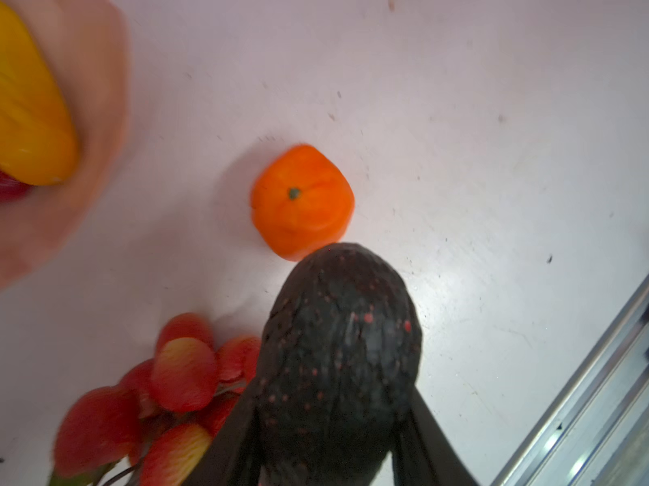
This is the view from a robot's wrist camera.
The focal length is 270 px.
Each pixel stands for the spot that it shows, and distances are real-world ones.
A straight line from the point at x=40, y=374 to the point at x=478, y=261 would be 14.2 inches long.
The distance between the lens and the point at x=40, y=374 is 8.1 inches.
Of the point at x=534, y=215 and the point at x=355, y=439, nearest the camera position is the point at x=355, y=439.
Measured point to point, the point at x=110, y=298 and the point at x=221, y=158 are 5.3 inches apart.
